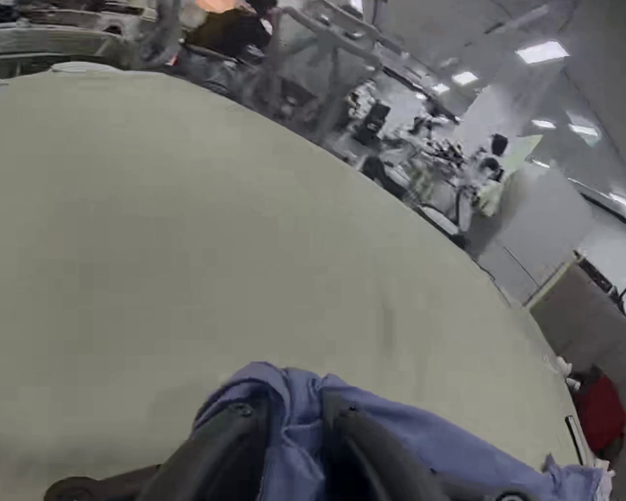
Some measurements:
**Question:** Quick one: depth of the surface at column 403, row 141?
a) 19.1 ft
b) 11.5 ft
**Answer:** b

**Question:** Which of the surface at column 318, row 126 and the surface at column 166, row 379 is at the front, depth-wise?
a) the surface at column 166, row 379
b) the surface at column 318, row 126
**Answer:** a

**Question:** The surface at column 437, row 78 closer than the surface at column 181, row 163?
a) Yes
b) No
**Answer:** b

